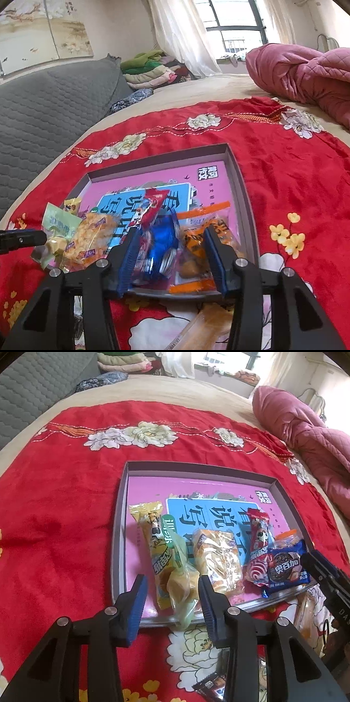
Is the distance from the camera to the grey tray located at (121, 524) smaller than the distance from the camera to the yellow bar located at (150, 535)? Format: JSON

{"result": false}

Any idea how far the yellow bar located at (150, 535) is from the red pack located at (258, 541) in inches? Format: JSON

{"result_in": 5.4}

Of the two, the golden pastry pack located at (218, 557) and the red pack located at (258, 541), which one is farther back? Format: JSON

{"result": "red pack"}

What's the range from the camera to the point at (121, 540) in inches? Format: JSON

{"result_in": 7.3}

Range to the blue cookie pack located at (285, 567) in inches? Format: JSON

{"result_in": 6.8}

